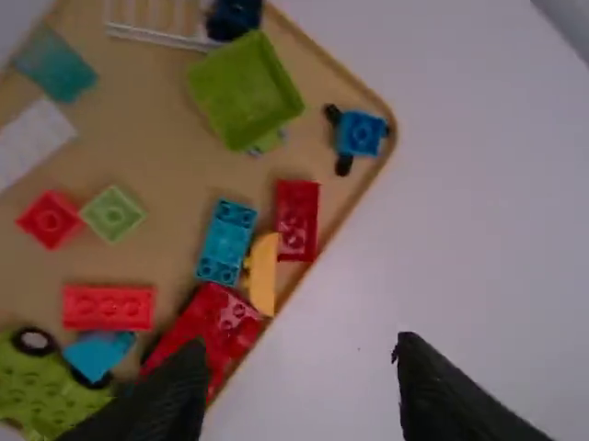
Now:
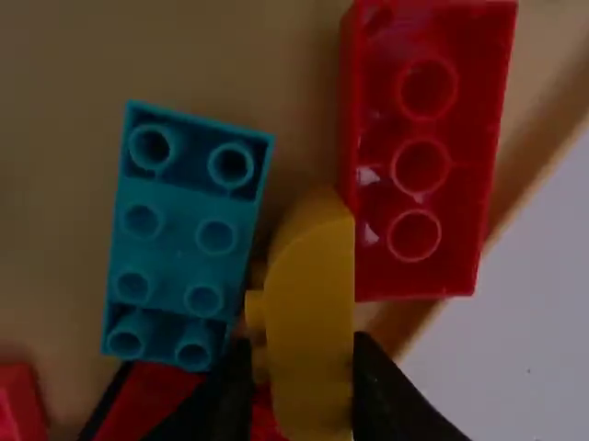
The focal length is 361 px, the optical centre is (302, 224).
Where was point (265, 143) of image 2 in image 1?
[256, 212]
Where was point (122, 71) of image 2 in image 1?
[213, 188]
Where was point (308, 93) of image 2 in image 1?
[269, 199]
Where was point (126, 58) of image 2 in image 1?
[215, 184]
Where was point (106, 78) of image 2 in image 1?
[208, 190]
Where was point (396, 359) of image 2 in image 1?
[295, 293]
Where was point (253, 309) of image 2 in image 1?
[249, 259]
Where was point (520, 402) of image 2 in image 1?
[349, 326]
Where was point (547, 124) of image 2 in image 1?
[345, 214]
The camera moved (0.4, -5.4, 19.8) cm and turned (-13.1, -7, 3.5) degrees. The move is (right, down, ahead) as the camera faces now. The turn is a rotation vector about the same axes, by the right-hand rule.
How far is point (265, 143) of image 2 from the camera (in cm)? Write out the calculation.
Same point in image 1: (256, 212)
Lens distortion: small
With the camera's turn undone = (256, 212) rotated by (13.1, 7, -3.5) degrees = (296, 129)
Parallax in x = 296 − 265 = 31 px
Pixels from centre = 296 − 302 = -6 px
Depth = (focal length × move right − pixels from centre × move ahead) / parallax = (361 × 0.4 − (-6) × 19.8) / 31 = (144.4 − (-118.8)) / 31 = 263.2 / 31 = 8.5 cm
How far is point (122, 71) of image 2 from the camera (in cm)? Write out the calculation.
Same point in image 1: (213, 188)
Lens distortion: small
With the camera's turn undone = (213, 188) rotated by (13.1, 7, -3.5) degrees = (251, 107)
Parallax in x = 251 − 122 = 129 px
Pixels from centre = 251 − 302 = -51 px
Depth = (focal length × move right − pixels from centre × move ahead) / parallax = (361 × 0.4 − (-51) × 19.8) / 129 = (144.4 − (-1009.8)) / 129 = 1154.2 / 129 = 8.9 cm
